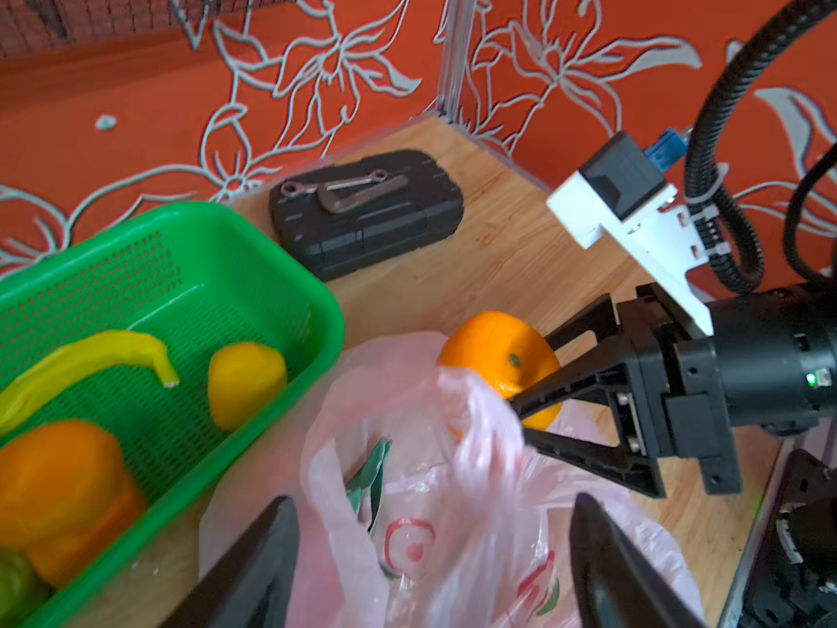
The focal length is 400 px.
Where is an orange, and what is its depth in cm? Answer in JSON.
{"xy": [46, 487], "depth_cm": 26.3}
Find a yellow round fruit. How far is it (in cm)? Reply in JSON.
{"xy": [247, 366], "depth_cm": 36.1}
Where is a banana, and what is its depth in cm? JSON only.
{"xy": [111, 349], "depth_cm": 40.1}
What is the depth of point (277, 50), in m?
0.547
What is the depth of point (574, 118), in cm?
69.3
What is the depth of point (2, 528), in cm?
24.8
